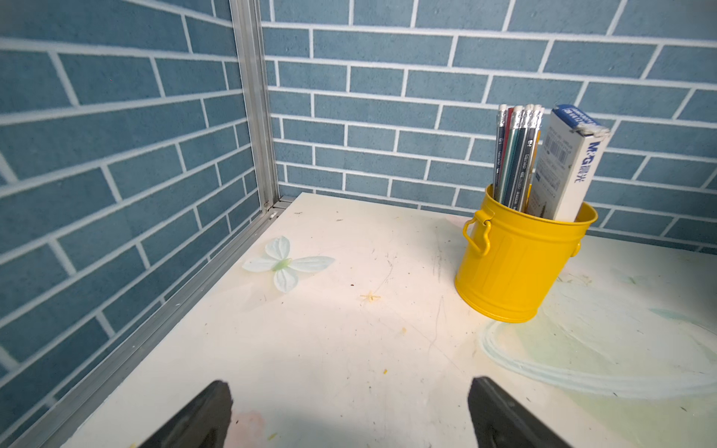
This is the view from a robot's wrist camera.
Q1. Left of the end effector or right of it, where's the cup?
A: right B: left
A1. A

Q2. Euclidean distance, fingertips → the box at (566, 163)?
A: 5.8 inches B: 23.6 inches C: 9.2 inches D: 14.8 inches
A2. C

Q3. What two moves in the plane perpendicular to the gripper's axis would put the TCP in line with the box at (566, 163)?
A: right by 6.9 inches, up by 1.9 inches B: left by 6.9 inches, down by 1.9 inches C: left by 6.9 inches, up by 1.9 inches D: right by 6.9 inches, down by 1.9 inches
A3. A

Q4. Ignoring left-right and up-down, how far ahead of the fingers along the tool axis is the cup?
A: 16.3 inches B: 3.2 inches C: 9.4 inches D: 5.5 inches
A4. D

